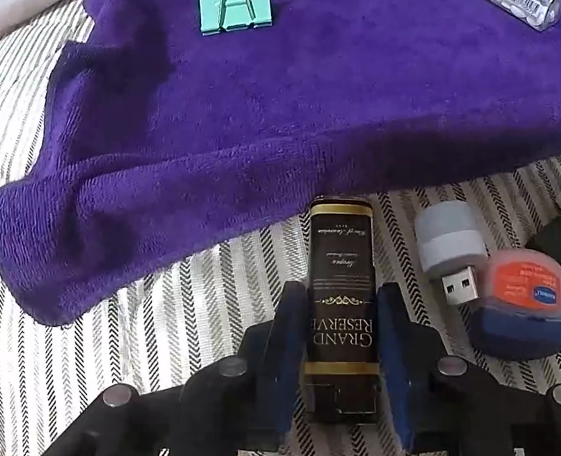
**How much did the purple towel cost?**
The photo can't tell that.

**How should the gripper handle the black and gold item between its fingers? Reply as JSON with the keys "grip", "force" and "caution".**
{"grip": "hold it by its two long sides", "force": "gentle but firm", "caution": "lift it straight up to avoid bumping the items on the right"}

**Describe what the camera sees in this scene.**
A dark gripper is closing around a black and gold box labelled Grand Reserve, which lies upside down to the camera on a striped cloth. A purple towel is spread out beyond it, with a teal binder clip on top. To the right are a small white USB device and a small jar with an orange and blue look.

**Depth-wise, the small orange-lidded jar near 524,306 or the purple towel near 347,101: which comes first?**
The small orange-lidded jar sits closer.

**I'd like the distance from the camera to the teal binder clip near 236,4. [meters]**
Close to 0.192 m.

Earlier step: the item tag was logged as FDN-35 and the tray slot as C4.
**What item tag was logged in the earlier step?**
FDN-35

